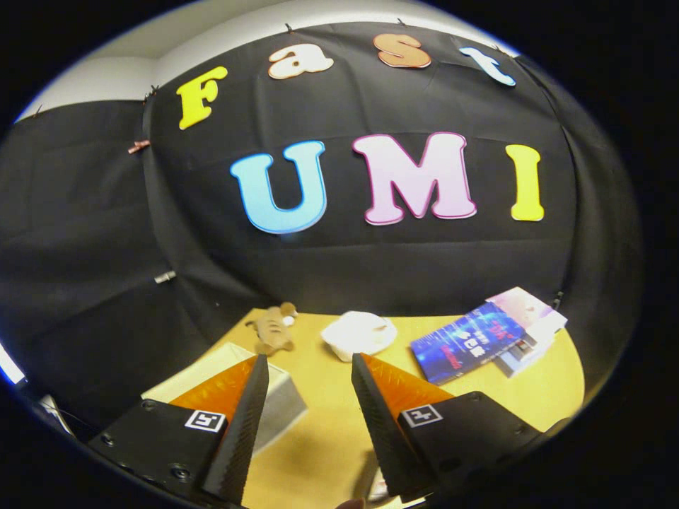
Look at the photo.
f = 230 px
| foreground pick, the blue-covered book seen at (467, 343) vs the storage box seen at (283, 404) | The storage box |
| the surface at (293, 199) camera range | 72.4 centimeters |
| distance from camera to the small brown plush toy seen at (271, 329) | 66.1 centimeters |
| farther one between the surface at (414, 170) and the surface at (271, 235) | The surface at (271, 235) |
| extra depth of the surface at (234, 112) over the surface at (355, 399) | 20.6 centimeters |
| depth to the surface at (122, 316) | 61.0 centimeters |
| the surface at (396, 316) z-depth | 80.3 centimeters |
